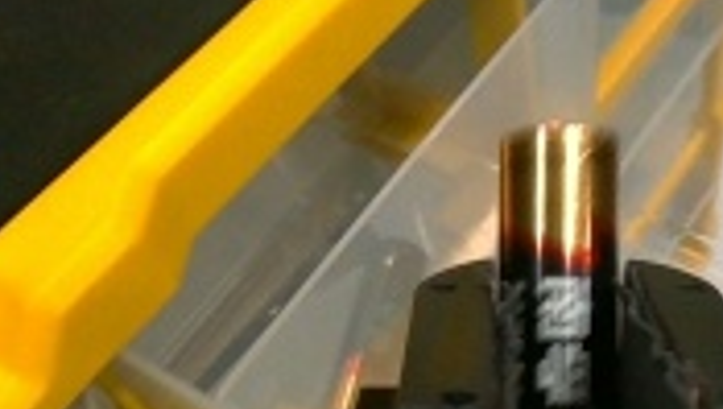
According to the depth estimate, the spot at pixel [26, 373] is 0.13 metres from the camera.
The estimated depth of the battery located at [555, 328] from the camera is 0.09 metres.
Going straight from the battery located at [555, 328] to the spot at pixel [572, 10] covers 0.11 metres.
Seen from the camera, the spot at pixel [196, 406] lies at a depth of 0.13 metres.
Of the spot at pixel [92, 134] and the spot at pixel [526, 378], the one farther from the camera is the spot at pixel [92, 134].
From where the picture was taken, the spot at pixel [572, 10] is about 0.19 metres away.
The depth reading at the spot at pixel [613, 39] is 0.20 metres.
